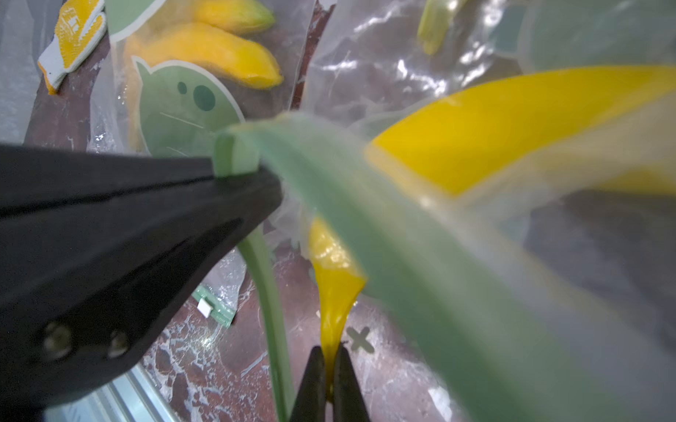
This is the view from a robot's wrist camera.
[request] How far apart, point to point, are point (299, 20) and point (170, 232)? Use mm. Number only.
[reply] 183
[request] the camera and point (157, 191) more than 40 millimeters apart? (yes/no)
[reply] yes
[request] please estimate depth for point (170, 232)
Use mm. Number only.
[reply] 59
